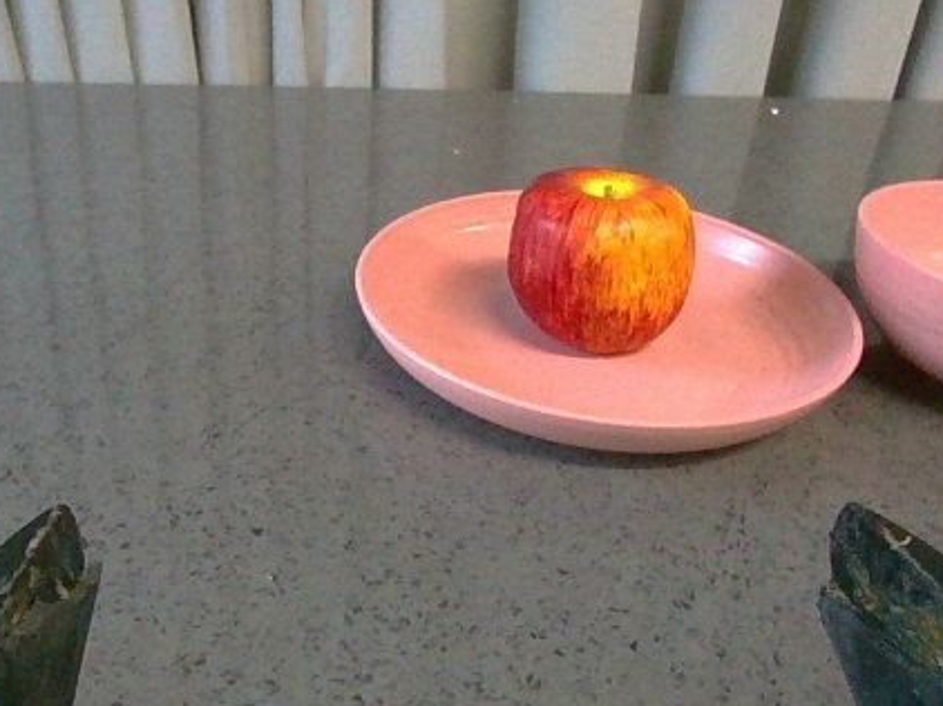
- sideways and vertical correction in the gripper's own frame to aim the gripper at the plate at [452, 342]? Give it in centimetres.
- Right: 2.7 centimeters, down: 11.3 centimeters
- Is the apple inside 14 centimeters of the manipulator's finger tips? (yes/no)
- No
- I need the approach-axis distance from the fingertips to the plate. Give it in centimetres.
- 22.7 centimeters
